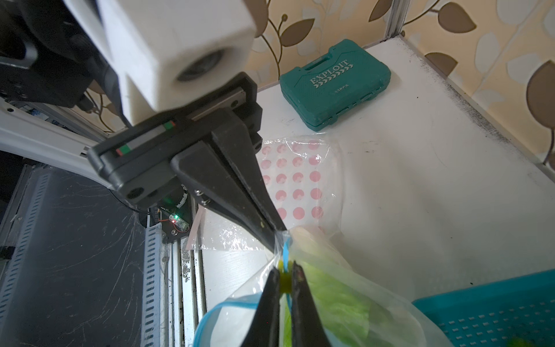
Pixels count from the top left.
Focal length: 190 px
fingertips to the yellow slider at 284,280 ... right by 0 mm, up by 7 mm, back by 5 mm
